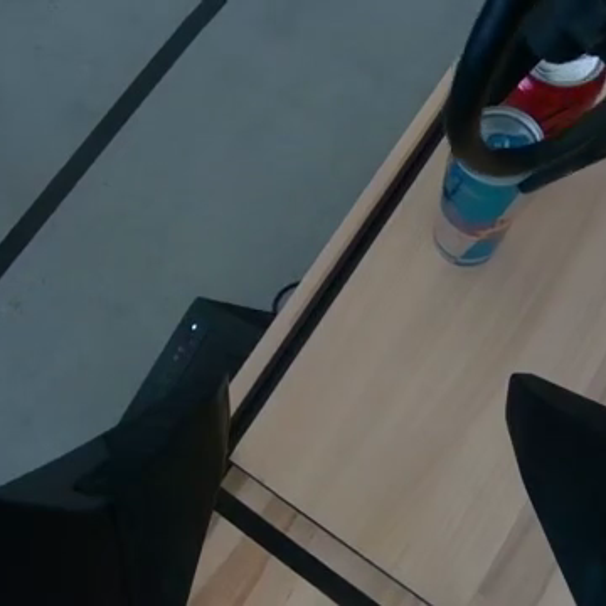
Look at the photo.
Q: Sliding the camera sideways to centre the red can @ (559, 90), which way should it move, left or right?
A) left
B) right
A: B)
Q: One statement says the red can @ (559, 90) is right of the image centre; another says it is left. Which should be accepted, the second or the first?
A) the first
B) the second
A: A)
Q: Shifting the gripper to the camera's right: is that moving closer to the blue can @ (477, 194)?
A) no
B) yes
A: B)
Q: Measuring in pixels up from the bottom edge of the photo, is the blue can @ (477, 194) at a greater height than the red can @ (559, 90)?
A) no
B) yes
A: A)
